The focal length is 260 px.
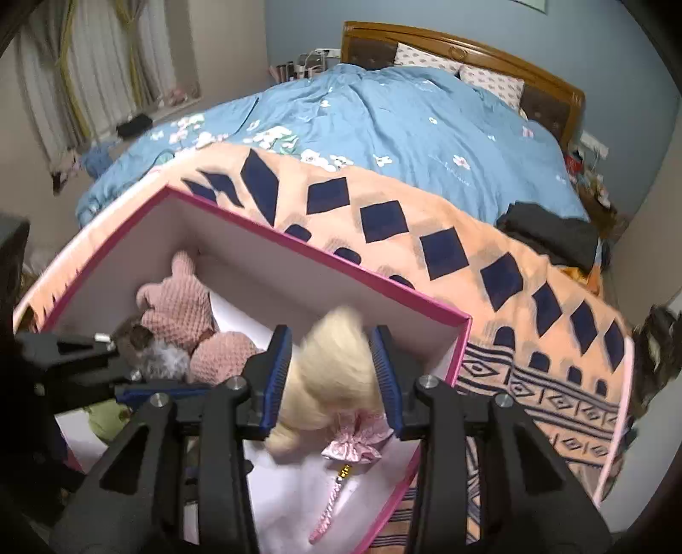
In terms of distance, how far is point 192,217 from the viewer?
9.28 inches

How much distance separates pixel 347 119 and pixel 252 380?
2.938ft

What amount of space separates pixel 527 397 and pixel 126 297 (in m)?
0.432

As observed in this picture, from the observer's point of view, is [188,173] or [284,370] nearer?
[284,370]

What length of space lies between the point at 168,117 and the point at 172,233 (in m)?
2.066

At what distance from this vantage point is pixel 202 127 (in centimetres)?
84.3

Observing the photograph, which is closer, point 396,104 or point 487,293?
point 487,293

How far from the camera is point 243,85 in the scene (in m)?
1.919

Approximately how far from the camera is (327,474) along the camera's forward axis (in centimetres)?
16.1

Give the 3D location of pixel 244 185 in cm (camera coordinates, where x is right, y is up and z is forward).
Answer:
(-13.6, 13.2, 38.8)

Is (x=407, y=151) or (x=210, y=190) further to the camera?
(x=407, y=151)

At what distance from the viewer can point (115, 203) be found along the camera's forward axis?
0.392m

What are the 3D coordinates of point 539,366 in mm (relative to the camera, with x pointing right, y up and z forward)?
(221, -104, 196)

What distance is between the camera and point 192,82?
5.206 feet

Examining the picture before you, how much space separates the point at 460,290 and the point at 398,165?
439 mm

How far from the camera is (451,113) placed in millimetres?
893

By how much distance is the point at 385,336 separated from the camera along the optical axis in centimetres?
10.7

